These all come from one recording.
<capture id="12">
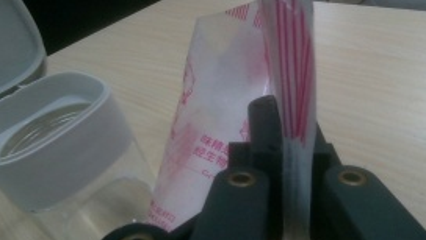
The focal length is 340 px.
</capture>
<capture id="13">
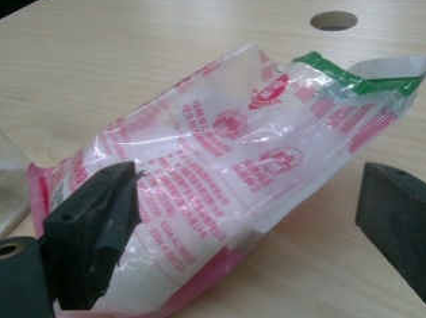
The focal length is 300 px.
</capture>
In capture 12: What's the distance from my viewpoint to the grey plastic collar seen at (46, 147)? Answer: 17 centimeters
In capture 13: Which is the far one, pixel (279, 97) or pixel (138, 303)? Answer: pixel (279, 97)
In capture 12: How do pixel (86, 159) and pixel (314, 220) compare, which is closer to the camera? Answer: pixel (314, 220)
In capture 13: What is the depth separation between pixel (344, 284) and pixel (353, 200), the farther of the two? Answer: 3 centimeters
